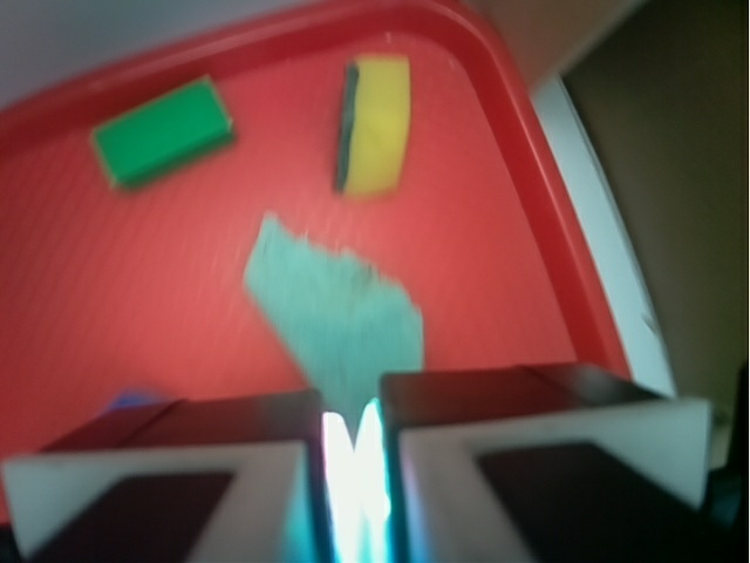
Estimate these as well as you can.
The green block at (159, 135) appears at a camera distance of 17 cm.
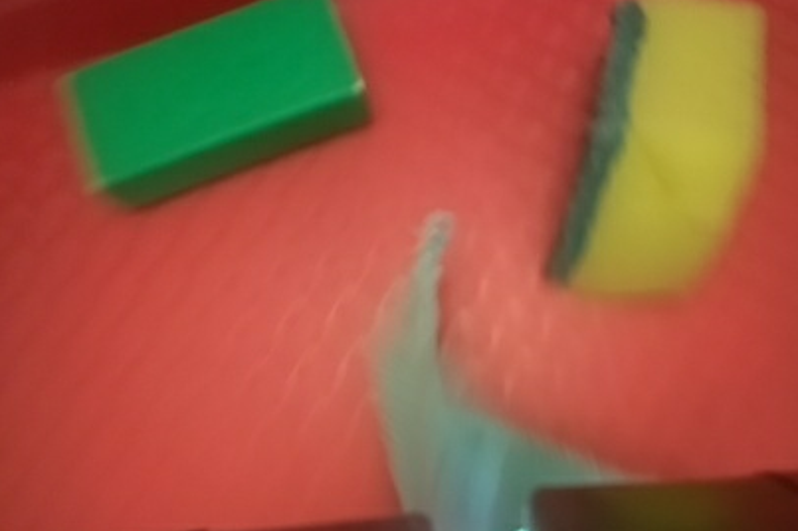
The green block at (254, 84) appears at a camera distance of 13 cm.
